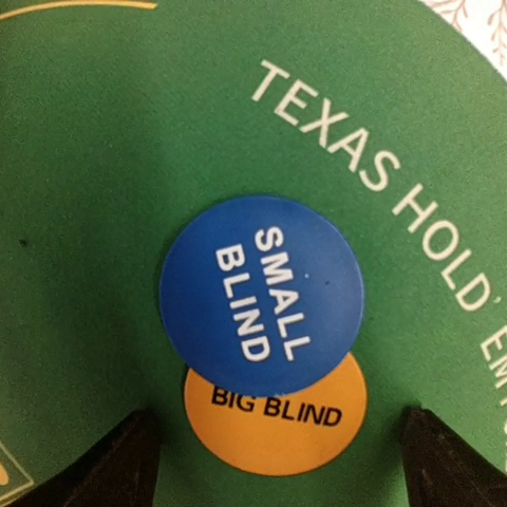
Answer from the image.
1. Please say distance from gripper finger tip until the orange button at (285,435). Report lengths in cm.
roughly 0.4 centimetres
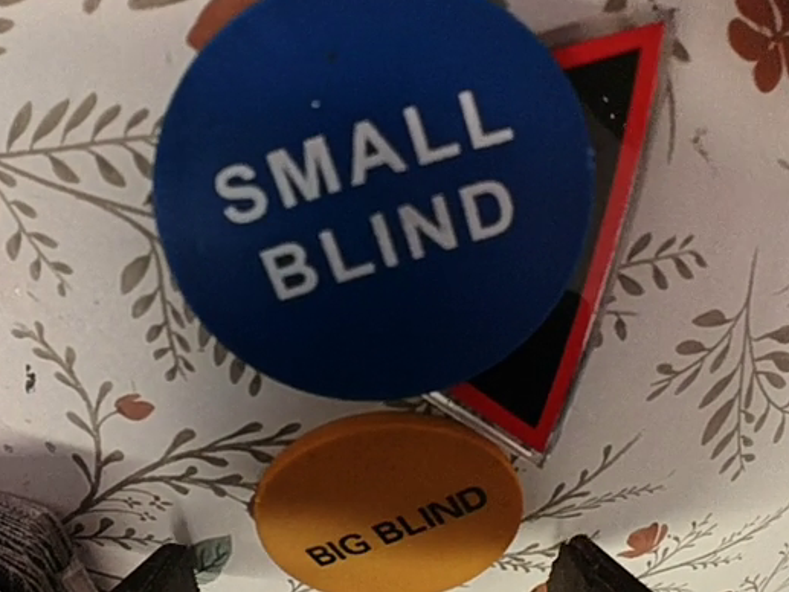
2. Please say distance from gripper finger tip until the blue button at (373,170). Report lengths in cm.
roughly 7.8 centimetres
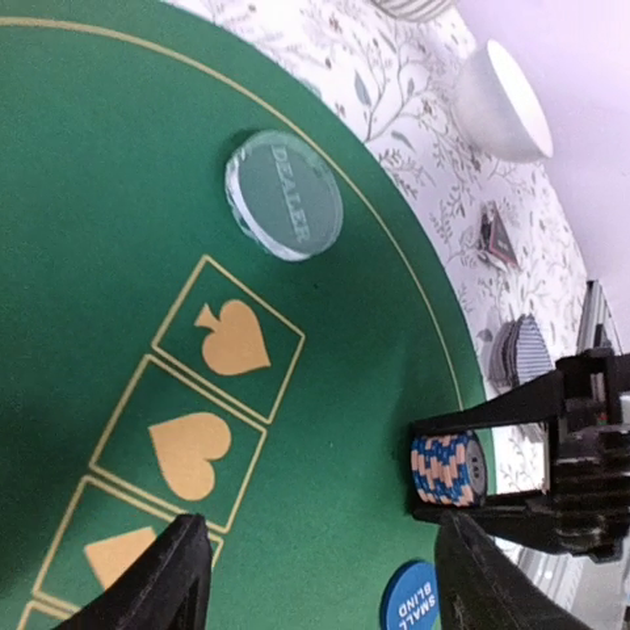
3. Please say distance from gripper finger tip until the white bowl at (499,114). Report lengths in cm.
roughly 33.9 centimetres
